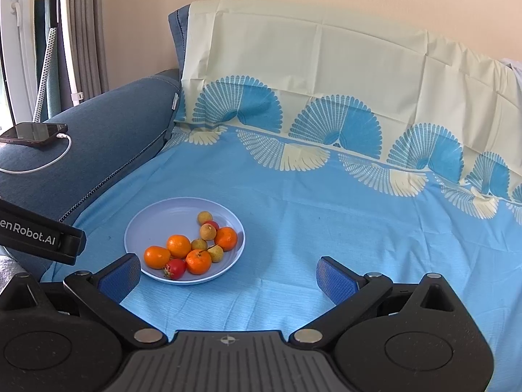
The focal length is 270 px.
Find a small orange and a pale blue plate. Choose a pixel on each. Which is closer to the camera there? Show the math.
Small orange: at (178, 245), depth ≈ 40.4 cm
Pale blue plate: at (168, 217), depth ≈ 48.8 cm
Depths: 40.4 < 48.8
Answer: small orange
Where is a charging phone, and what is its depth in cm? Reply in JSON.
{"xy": [29, 134], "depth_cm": 40.2}
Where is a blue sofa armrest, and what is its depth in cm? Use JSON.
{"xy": [120, 129], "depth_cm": 56.6}
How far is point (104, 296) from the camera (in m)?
0.073
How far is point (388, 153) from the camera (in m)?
0.685
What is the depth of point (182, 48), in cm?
77.9
